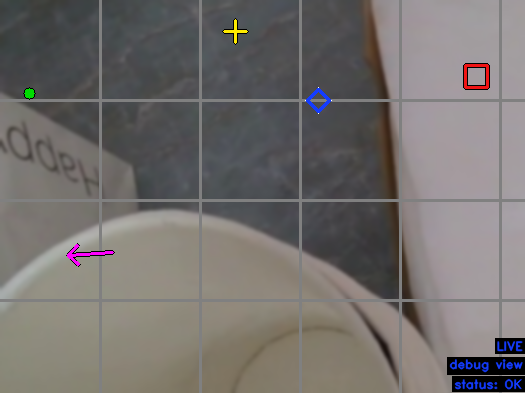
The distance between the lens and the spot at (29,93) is 16.1 inches.
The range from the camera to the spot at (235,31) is 14.6 inches.
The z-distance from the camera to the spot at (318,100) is 13.4 inches.
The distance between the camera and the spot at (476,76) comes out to 10.3 inches.
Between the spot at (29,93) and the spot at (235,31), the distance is 5.1 inches.
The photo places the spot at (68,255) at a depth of 5.5 inches.
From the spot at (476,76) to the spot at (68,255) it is 7.3 inches.
